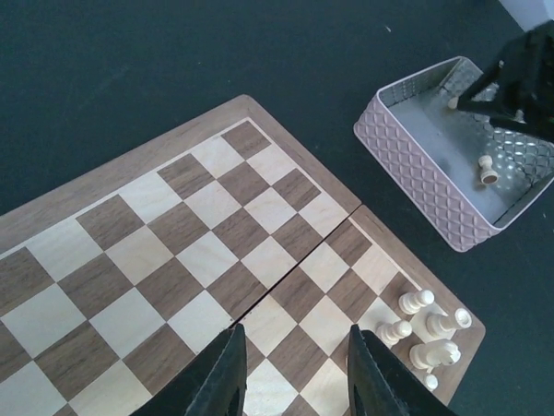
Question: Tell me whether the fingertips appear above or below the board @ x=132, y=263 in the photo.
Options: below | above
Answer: below

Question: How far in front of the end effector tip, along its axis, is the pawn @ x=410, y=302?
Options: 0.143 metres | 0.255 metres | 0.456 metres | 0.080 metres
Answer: 0.143 metres

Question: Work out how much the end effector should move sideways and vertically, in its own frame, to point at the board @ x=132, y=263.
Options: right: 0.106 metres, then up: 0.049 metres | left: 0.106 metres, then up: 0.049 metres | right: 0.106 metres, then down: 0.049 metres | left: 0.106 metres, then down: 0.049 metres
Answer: left: 0.106 metres, then down: 0.049 metres

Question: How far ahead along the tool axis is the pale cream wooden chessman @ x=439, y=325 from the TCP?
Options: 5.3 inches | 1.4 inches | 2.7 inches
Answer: 5.3 inches

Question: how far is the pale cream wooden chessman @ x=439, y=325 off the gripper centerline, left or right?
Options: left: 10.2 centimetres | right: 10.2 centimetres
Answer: right: 10.2 centimetres

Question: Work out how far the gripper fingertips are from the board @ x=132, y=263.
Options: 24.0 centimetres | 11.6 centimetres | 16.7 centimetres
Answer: 16.7 centimetres

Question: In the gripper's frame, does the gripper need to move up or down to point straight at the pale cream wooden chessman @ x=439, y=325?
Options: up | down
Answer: down

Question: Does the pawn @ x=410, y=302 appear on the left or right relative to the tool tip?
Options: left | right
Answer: right

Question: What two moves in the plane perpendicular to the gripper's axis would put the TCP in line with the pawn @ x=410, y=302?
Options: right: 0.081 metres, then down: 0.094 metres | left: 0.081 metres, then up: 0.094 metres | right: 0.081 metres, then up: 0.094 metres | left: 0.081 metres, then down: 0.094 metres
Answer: right: 0.081 metres, then down: 0.094 metres

